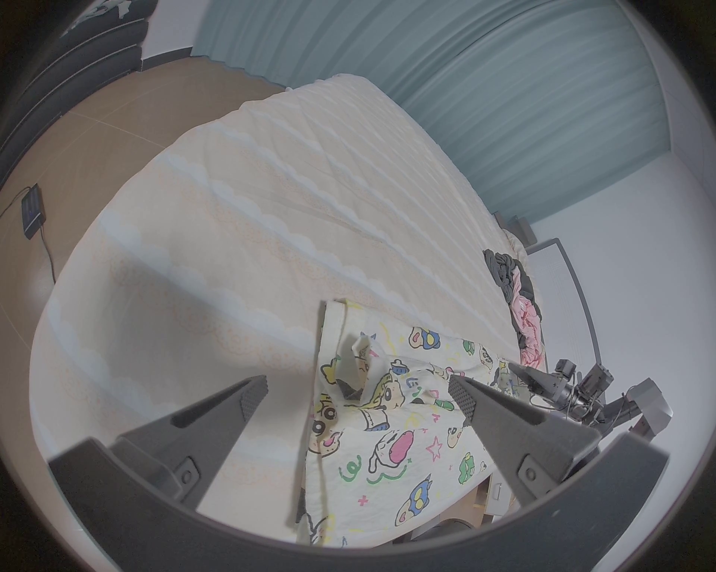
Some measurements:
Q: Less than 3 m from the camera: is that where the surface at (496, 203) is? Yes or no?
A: yes
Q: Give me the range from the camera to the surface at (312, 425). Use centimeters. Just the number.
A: 10.9
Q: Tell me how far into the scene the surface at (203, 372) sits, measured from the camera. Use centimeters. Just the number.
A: 8.8
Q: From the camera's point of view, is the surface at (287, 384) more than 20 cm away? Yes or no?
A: no
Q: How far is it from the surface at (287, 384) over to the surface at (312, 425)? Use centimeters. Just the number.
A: 3.3
